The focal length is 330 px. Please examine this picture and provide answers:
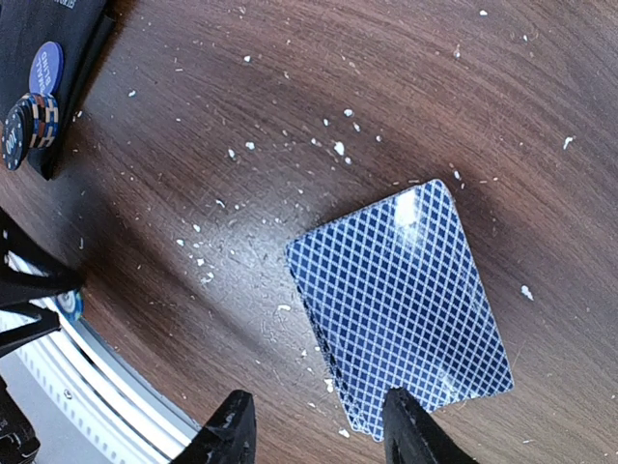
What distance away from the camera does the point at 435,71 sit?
0.12 metres

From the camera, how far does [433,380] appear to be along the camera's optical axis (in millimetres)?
106

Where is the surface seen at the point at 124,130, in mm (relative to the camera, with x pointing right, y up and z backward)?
(-106, 56, -157)

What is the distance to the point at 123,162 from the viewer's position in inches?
6.29

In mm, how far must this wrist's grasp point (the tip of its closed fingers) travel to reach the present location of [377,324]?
34

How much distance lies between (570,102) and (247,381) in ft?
0.68

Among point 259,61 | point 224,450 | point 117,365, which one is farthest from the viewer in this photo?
point 117,365

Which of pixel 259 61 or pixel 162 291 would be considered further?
pixel 162 291

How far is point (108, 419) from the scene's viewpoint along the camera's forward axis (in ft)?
0.66

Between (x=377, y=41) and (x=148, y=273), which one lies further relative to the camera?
(x=148, y=273)

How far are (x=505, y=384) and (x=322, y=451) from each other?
114 millimetres

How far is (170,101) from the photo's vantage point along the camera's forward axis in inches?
5.81

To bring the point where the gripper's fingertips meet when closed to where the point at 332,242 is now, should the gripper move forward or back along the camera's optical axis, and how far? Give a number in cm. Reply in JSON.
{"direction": "forward", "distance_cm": 1.9}

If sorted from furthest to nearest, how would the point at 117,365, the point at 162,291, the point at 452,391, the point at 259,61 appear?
1. the point at 117,365
2. the point at 162,291
3. the point at 259,61
4. the point at 452,391

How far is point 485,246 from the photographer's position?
12.4 centimetres

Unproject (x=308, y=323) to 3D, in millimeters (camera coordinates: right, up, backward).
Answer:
(-2, -43, -147)

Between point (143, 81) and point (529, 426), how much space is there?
282mm

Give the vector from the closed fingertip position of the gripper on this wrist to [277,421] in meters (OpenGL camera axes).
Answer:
(-0.021, -0.052, -0.069)

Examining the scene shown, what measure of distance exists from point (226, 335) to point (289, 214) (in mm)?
73

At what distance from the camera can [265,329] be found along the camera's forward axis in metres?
0.15

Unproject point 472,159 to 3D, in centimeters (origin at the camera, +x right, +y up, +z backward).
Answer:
(6.5, 2.9, -12.0)

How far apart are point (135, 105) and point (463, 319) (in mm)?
186

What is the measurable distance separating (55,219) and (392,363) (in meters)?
0.23

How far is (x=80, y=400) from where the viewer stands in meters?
0.21

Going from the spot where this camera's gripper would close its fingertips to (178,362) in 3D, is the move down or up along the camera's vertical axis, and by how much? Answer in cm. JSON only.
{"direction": "down", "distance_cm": 2.3}

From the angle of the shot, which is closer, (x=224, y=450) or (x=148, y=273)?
(x=224, y=450)

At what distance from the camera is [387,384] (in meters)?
0.11
